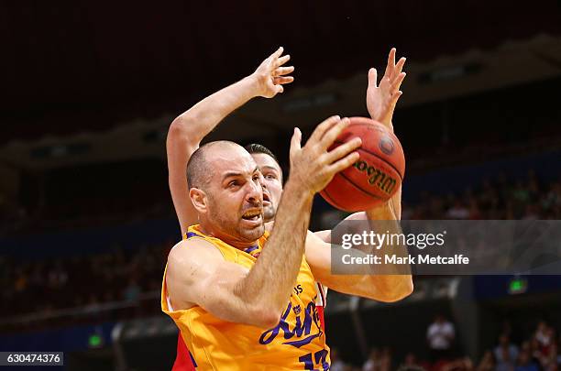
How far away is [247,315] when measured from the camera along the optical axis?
11.2 ft

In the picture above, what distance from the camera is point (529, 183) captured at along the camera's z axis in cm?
1662

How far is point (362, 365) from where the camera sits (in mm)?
15828

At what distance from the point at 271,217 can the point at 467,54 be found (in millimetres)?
14981

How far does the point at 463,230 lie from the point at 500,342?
2077 millimetres

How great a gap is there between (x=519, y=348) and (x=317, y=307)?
10.8m

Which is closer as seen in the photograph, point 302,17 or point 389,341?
point 389,341

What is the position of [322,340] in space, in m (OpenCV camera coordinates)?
(0.19, 0.71, 4.00)

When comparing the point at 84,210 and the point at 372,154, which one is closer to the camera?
the point at 372,154

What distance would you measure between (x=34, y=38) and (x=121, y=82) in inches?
95.2

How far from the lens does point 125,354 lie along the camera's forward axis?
17344 millimetres

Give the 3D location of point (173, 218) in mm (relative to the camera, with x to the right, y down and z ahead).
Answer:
(-2690, 831, 22062)

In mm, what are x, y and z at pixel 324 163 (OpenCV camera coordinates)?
(170, -84, 3348)

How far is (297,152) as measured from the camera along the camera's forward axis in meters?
3.43

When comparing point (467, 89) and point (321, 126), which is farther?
point (467, 89)

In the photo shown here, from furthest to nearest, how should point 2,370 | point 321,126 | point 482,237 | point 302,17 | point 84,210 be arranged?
point 84,210 → point 302,17 → point 482,237 → point 2,370 → point 321,126

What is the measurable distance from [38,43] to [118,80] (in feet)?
7.14

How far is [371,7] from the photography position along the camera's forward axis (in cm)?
1970

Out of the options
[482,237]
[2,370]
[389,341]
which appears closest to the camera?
[2,370]

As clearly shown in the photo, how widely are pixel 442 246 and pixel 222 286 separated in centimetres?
1065

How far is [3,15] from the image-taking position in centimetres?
2164

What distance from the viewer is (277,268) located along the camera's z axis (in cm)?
338

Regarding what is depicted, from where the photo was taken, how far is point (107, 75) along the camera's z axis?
74.5 feet
